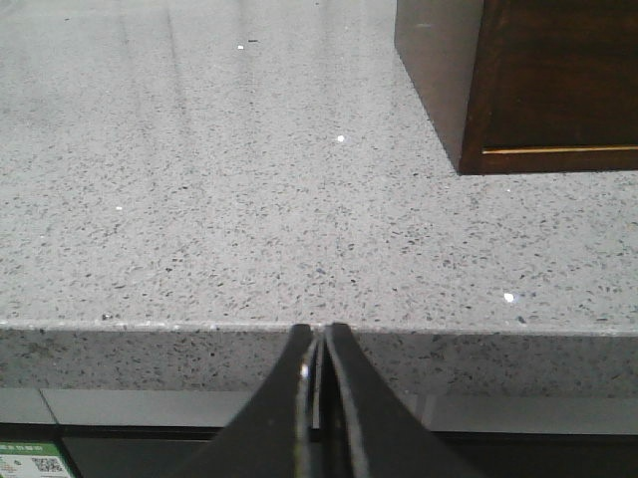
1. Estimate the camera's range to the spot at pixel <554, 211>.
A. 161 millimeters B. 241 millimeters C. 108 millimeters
B
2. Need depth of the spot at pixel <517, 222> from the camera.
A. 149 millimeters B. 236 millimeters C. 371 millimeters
B
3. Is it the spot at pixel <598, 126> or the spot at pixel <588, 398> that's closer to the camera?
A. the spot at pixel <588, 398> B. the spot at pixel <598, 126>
A
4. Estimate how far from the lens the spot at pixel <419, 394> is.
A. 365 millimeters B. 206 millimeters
B
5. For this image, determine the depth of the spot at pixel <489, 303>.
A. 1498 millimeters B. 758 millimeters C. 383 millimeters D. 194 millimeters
D
